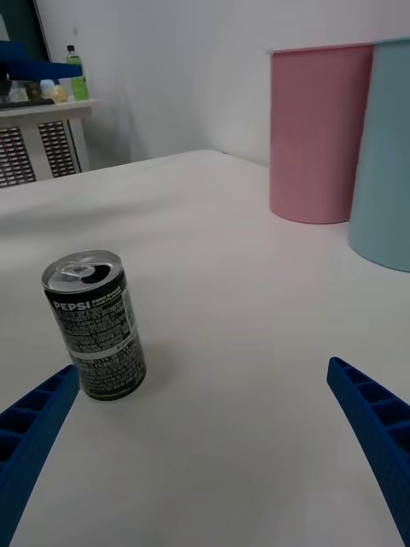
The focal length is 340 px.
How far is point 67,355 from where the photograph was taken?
0.993 feet

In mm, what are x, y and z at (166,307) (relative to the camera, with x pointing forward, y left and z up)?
(355, 37, -33)

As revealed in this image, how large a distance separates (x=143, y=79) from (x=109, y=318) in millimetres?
1284

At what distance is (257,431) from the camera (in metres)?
0.23

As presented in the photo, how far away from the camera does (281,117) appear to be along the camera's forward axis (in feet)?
1.52

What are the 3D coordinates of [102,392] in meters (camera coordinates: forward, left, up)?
(0.248, 0.073, -0.086)

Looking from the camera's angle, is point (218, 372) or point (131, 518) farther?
point (218, 372)

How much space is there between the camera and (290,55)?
1.344ft

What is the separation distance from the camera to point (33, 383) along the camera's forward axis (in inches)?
10.91

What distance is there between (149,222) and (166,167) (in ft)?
1.20

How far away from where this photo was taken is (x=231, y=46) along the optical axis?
759mm

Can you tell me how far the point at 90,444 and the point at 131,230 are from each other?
363 millimetres

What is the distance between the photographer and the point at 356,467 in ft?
0.67

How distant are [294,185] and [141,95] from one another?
3.502 ft

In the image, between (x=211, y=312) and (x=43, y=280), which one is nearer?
(x=43, y=280)

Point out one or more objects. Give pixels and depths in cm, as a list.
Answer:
- can (94, 324): 21.4 cm

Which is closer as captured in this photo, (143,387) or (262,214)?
(143,387)

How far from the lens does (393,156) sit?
1.111 feet
